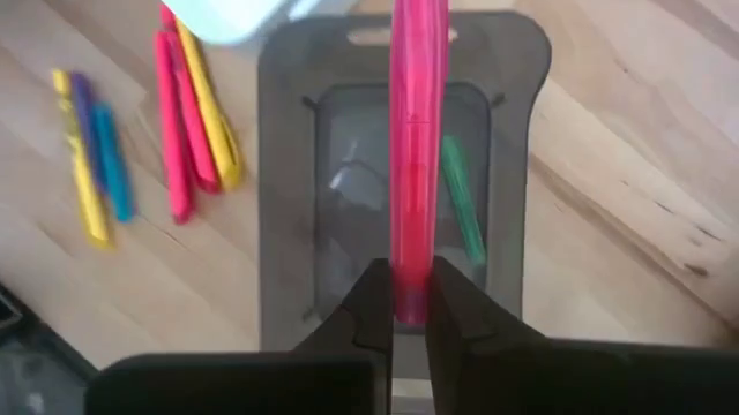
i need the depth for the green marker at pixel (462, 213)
~25.2 centimeters.
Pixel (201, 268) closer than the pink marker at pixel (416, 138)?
No.
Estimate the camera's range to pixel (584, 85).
~24.6 centimeters.
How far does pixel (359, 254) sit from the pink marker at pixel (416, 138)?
~18.8 centimeters.
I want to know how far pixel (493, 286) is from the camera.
~25.9 centimeters.
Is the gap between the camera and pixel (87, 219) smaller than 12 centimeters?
No.
